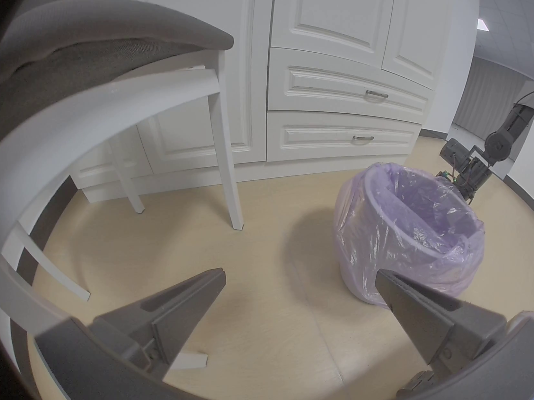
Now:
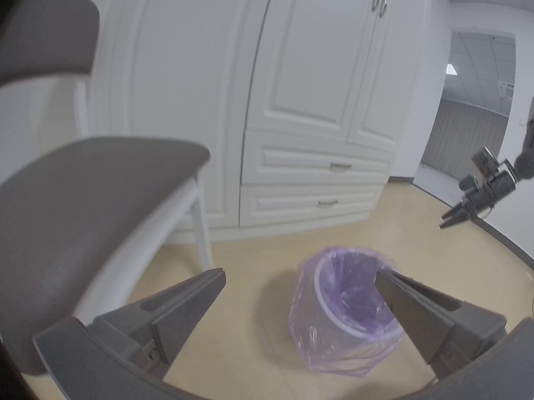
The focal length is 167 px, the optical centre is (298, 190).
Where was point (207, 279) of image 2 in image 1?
on the gripper
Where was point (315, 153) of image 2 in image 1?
[348, 77]
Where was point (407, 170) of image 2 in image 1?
[440, 126]
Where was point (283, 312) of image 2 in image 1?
[319, 251]
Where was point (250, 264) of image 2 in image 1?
[279, 202]
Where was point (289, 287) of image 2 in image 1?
[323, 225]
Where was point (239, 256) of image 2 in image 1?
[267, 195]
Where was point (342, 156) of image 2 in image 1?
[377, 84]
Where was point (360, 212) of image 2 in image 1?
[395, 156]
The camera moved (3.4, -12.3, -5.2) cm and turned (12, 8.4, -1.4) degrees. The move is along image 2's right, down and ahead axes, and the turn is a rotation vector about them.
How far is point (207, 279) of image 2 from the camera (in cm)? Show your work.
In image 1: it moves with the camera, so can't triangulate
Estimated depth ≈ 7.7 cm
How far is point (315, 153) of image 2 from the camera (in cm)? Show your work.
In image 1: (348, 77)
Lens distortion: too large to triangulate
Estimated depth ≈ 60.8 cm
